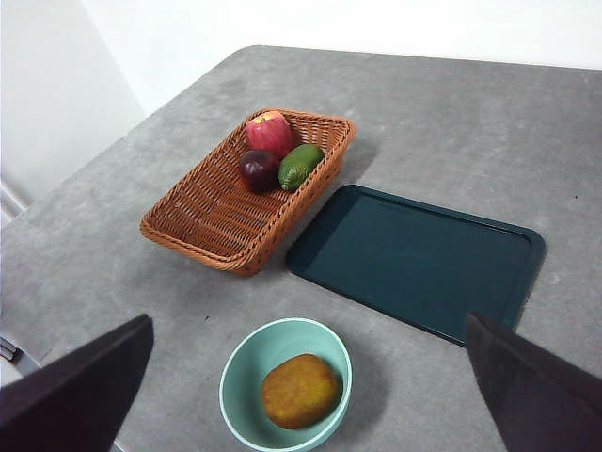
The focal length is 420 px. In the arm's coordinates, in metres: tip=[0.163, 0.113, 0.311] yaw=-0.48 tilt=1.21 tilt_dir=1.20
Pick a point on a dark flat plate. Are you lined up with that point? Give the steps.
Dark flat plate: pixel (418, 258)
Spot straight below the gripper: below the image
Gap right in the image ≈ 0.052 m
Gap up in the image ≈ 0.267 m
Image right, in the arm's axes = (cos(yaw), sin(yaw)) = (cos(-0.48), sin(-0.48)) = (0.887, -0.462)
Image up, in the arm's axes = (-sin(yaw), cos(yaw)) = (0.462, 0.887)
Move = gap right × image right + gap up × image up = 0.052 × (0.887, -0.462) + 0.267 × (0.462, 0.887) = (0.169, 0.213) m
New position = tip + move = (0.163, 0.113) + (0.169, 0.213) = (0.332, 0.326) m
Distance to move = √(0.169² + 0.213²) = 0.272 m
Lined up (within 0.02 m)? 0.272 ≥ 0.02, so no
